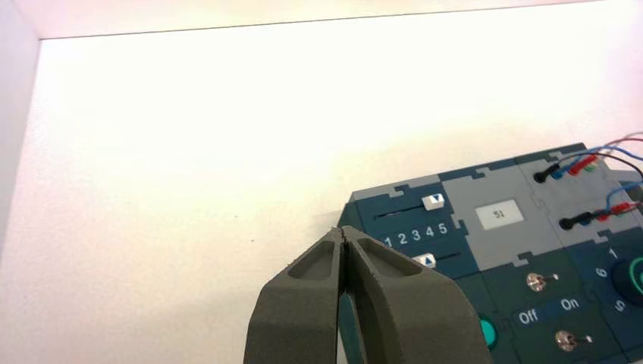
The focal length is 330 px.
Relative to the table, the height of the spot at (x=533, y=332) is 9 cm.
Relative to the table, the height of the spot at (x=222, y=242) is 0 cm.
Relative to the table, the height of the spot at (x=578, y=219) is 9 cm.
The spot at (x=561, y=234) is 9 cm above the table.
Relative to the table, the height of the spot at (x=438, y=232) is 9 cm.
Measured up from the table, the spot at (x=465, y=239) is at 9 cm.
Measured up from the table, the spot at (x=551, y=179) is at 9 cm.
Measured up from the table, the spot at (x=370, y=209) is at 9 cm.
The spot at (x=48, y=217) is 0 cm above the table.
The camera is 40 cm above the table.
